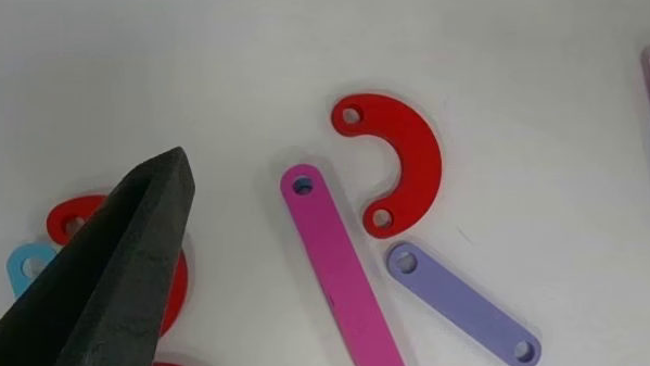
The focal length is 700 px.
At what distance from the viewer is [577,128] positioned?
0.343m

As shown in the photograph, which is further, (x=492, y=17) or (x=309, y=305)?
(x=492, y=17)

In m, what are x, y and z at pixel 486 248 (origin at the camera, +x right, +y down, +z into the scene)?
(0.079, 0.031, 0.332)

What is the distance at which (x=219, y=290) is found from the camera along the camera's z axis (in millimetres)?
322

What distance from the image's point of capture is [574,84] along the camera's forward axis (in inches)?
13.62

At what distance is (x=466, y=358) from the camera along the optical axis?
0.325 m

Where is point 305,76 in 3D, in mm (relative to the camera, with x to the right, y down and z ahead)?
(-8, -50, 337)

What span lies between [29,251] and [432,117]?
0.188m

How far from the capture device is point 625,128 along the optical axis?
0.345 m

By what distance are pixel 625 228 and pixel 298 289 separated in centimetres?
16.6

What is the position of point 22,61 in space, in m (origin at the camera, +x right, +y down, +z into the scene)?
(-0.132, -0.054, 0.330)

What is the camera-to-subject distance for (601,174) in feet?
1.118

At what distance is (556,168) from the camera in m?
0.340

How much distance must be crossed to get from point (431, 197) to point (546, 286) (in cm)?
7.3

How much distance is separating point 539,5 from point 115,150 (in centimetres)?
21.8

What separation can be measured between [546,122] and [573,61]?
36mm

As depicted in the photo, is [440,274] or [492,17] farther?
[492,17]

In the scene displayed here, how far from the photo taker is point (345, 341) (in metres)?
0.321

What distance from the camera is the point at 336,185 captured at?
13.05 inches

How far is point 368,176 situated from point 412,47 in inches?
2.67
